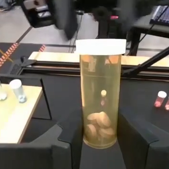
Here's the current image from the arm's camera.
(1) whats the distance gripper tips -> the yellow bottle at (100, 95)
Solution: My estimate: 27 mm.
